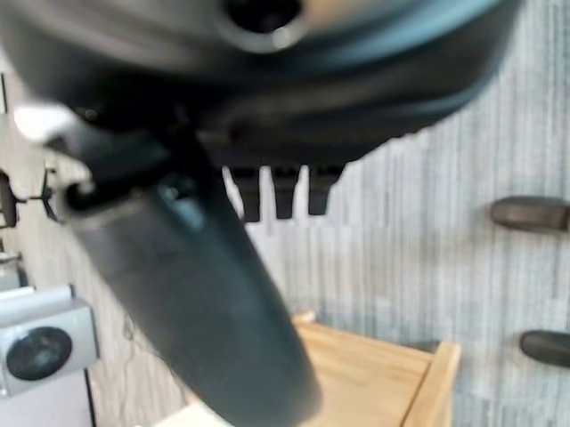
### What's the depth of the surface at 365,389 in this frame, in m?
About 0.495 m

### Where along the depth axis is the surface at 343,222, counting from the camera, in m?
About 0.804 m

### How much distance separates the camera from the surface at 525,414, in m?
About 0.558 m

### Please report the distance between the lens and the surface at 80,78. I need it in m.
About 0.042 m

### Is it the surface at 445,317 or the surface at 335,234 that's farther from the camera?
The surface at 335,234

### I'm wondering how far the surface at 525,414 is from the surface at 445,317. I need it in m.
About 0.236 m

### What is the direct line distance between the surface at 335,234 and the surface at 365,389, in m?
About 0.430 m

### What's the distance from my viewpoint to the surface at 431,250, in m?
About 0.648 m

